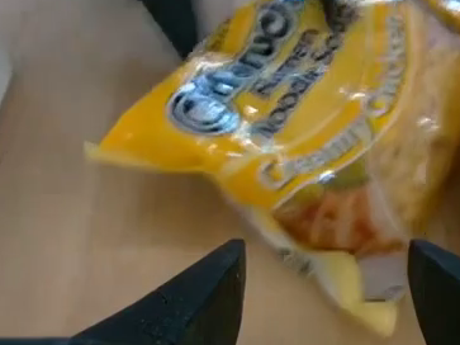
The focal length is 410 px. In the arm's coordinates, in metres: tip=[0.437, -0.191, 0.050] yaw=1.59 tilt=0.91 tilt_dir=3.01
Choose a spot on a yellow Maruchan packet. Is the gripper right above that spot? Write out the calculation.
Yellow Maruchan packet: at (313, 113)
Where the gripper would land: (291, 301)
Error right in the picture: about 0.000 m
Error up in the picture: about 0.052 m
Picture right, in the arm's axes = (cos(yaw), sin(yaw)) = (cos(1.59), sin(1.59)) = (-0.019, 1.000)
Picture up, in the arm's axes = (-sin(yaw), cos(yaw)) = (-1.000, -0.019)
Move = error right * picture right + error up * picture up = 0.000 * (-0.019, 1.000) + 0.052 * (-1.000, -0.019) = (-0.052, -0.001) m
Goal = tip + move = (0.437, -0.191) + (-0.052, -0.001) = (0.385, -0.192) m
Distance to move = sqrt((-0.052)^2 + (-0.001)^2) = 0.052 m
Lined up (within 0.02 m)? 0.052 >= 0.02, so no
